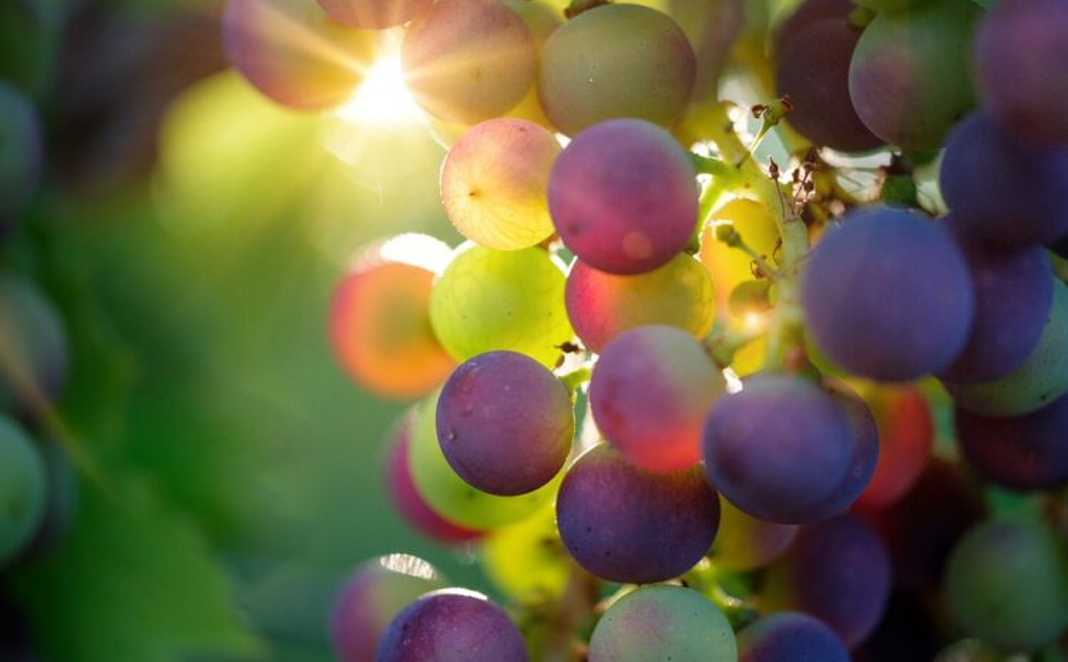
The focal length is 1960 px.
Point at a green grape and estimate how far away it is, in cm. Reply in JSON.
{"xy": [459, 490], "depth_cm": 20.2}
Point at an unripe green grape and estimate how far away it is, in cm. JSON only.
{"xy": [501, 303], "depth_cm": 18.4}
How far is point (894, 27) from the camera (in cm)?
16.9
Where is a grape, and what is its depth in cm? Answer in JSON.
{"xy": [887, 295], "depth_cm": 15.2}
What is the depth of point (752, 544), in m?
0.188
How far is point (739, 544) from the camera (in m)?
0.188
